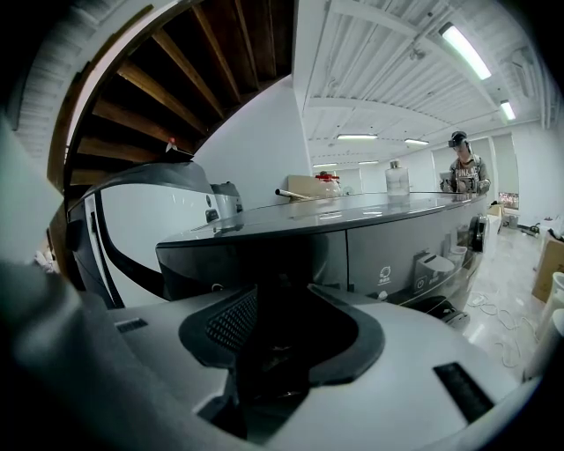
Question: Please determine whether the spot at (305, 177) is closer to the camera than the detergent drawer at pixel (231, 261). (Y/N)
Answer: N.

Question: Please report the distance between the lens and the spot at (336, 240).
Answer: About 9.7 cm.

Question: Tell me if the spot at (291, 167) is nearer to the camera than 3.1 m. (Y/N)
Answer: Y.

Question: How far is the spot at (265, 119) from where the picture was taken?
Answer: About 133.3 cm.

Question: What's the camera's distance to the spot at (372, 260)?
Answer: About 9.1 cm.

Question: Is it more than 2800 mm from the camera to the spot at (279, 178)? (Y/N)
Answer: N.

